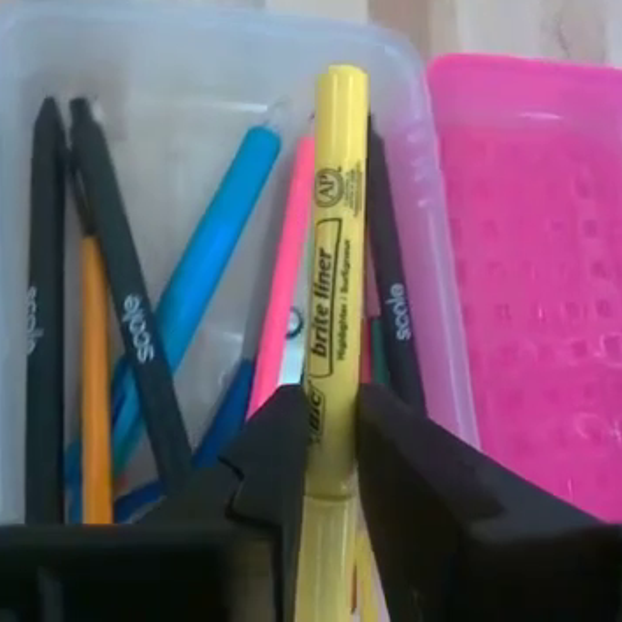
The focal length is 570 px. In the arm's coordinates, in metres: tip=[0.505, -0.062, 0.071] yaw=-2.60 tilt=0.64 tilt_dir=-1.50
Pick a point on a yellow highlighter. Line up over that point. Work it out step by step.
Yellow highlighter: at (329, 253)
Where the gripper would land: (329, 406)
Gap right in the picture ≈ -0.006 m
Gap up in the picture ≈ 0.026 m
Picture right, in the arm's axes = (cos(yaw), sin(yaw)) = (cos(-2.60), sin(-2.60)) = (-0.857, -0.516)
Picture up, in the arm's axes = (-sin(yaw), cos(yaw)) = (0.516, -0.857)
Move = gap right × picture right + gap up × picture up = -0.006 × (-0.857, -0.516) + 0.026 × (0.516, -0.857) = (0.019, -0.019) m
Goal = tip + move = (0.505, -0.062) + (0.019, -0.019) = (0.524, -0.081) m
Length of the move = √(0.019² + (-0.019)²) = 0.027 m
Lined up before the move (within 0.02 m)? 0.027 ≥ 0.02, so no
